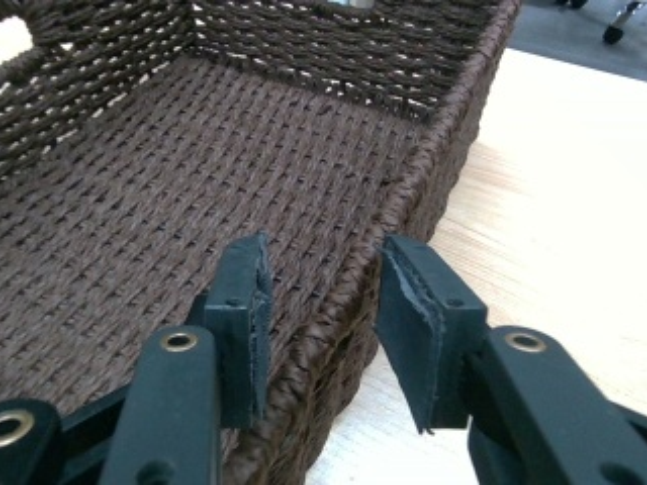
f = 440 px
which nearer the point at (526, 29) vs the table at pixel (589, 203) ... The table at pixel (589, 203)
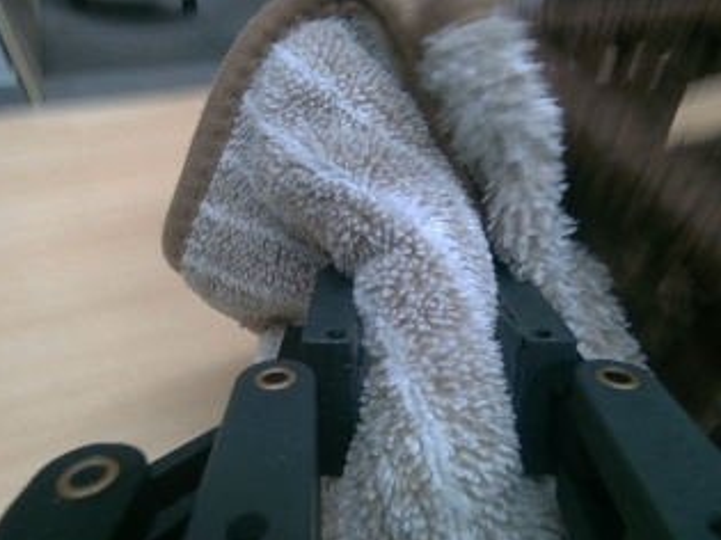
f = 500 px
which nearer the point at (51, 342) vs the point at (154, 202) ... The point at (51, 342)
